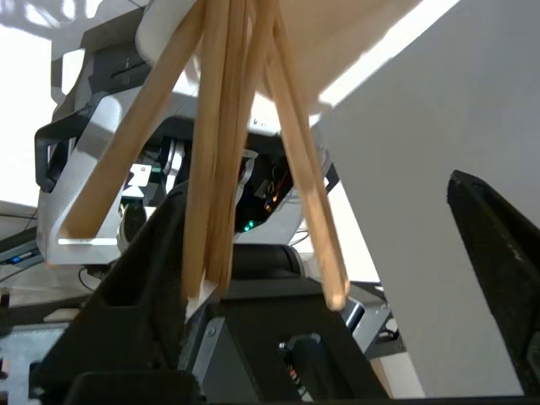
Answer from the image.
Point column 35, row 272 has a depth from the camera of 128.8 centimetres.
The distance from the camera to point column 264, row 137 is 63.5 centimetres.
Between point column 18, row 17 and point column 56, row 110, the one more in the foreground is point column 18, row 17.
The photo places point column 54, row 165 at a depth of 63.9 centimetres.
For point column 13, row 292 versus point column 153, row 170, closer to the camera is point column 153, row 170.
A straight line from point column 13, row 292 to point column 35, row 272 would be 14.1 centimetres long.
